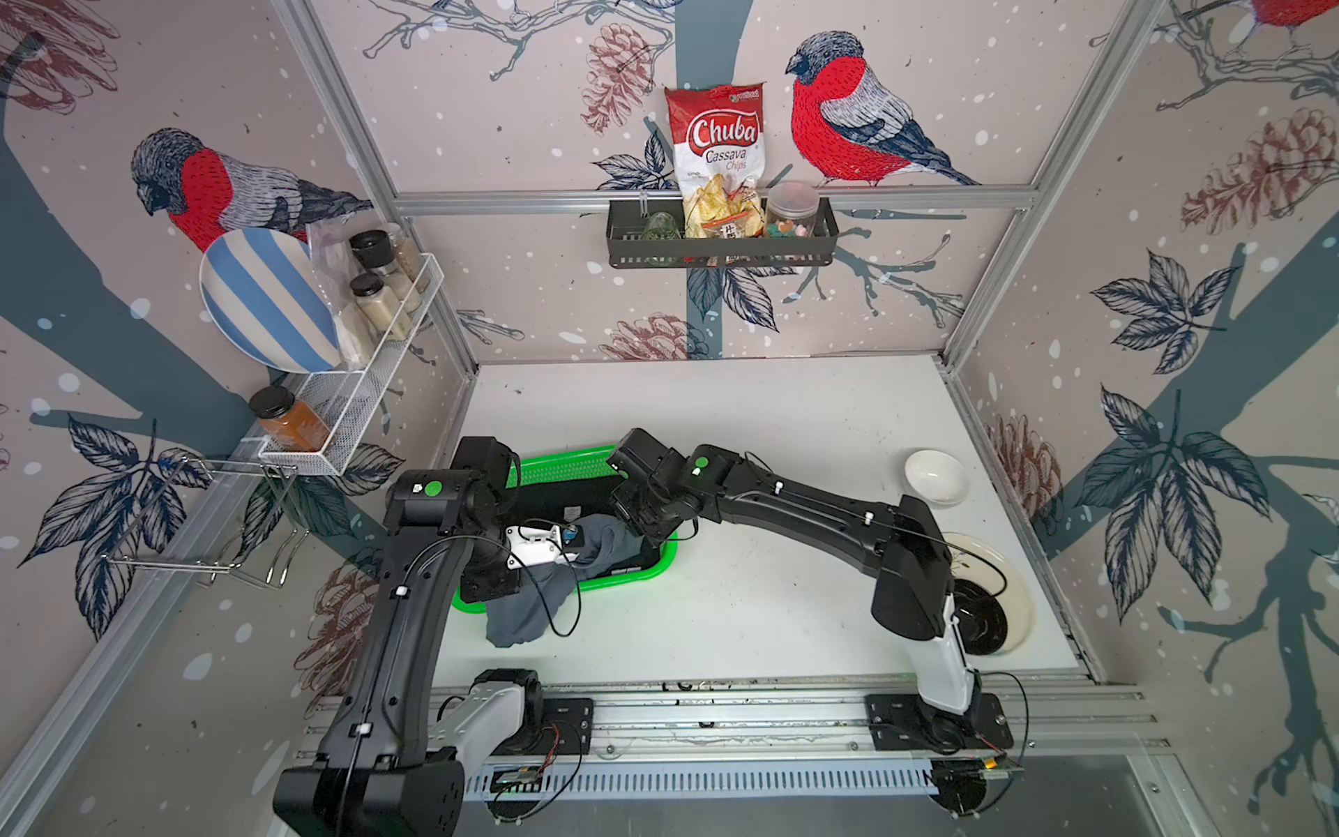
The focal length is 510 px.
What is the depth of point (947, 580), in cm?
53.0
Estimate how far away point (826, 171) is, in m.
0.955
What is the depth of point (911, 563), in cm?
47.2
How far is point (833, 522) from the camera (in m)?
0.515
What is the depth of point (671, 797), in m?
0.698
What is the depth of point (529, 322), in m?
1.196
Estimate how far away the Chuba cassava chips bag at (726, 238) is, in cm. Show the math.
Real size ≈ 14.3 cm
Endpoints: (686, 239), (765, 238)
Size in pixels = √((765 - 686)² + (239 - 238)²) = 79 px
Distance = focal length · real size / size in pixels = 510 · 14.3 / 79 = 92.3 cm
